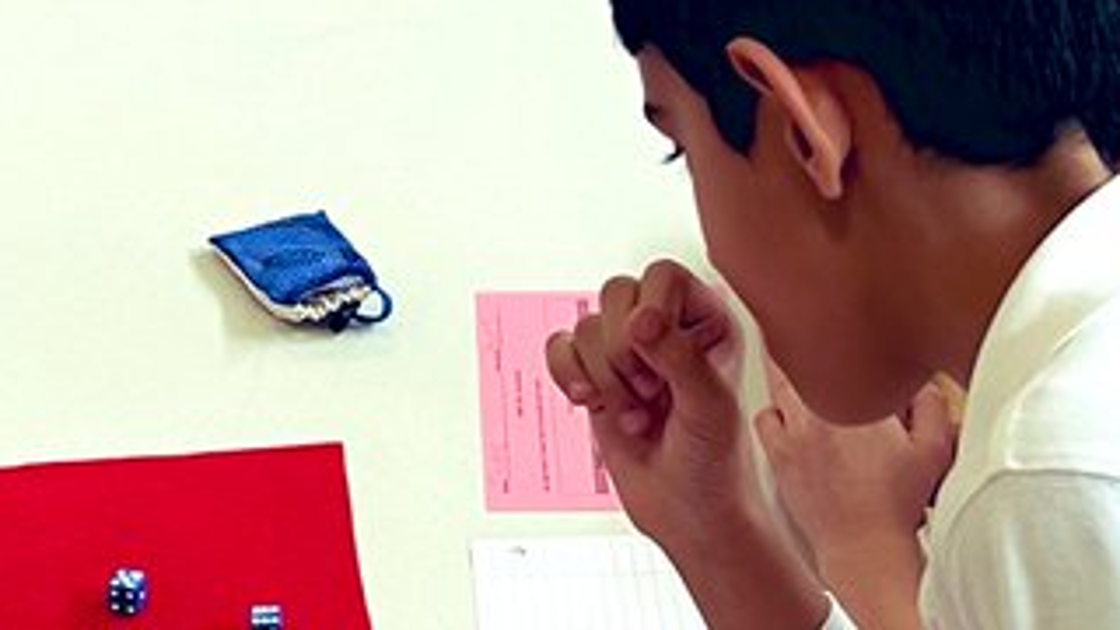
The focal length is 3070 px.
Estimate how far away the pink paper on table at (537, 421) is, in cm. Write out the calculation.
Edge pixels: (539, 291), (550, 518)
True size ≈ 14.8 cm
Size in pixels = √((550 - 539)² + (518 - 291)²) = 227 px
Depth = focal length × true size / size in pixels = 3070 × 14.8 / 227 = 200.2 cm
